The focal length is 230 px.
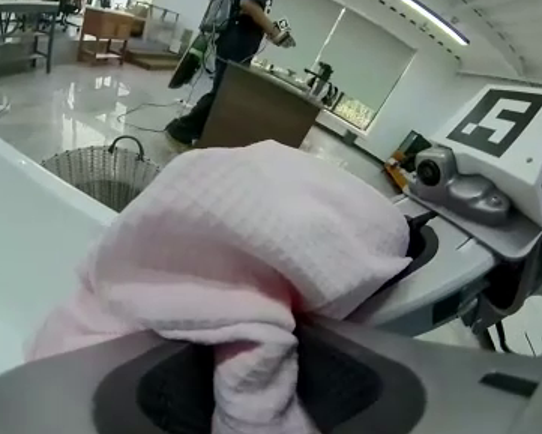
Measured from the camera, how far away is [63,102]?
133.0 cm

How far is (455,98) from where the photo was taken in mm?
3885

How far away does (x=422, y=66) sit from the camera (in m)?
3.806

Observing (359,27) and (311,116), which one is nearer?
(311,116)

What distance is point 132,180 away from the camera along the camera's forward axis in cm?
72.2

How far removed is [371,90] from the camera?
440.1cm

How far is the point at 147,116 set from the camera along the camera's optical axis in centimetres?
177.2

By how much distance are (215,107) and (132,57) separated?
10.634ft

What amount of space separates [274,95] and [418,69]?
5.014 meters

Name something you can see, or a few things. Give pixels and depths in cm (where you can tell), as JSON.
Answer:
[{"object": "cloth", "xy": [255, 260]}, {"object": "basket", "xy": [98, 173], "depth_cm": 66.1}, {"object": "brown counter", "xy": [255, 102], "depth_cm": 96.4}]

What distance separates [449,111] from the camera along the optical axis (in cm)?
407.3

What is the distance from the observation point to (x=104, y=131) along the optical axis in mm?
1340

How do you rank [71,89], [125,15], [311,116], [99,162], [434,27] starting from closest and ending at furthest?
[99,162] < [311,116] < [71,89] < [125,15] < [434,27]

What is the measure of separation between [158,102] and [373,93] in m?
4.449

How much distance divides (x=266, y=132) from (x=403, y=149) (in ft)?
14.247

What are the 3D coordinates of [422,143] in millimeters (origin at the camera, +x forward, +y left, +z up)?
(3926, -3003, 1422)

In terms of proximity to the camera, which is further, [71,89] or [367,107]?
[367,107]

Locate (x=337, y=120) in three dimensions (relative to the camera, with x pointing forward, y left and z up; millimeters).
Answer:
(4770, -1500, 2145)
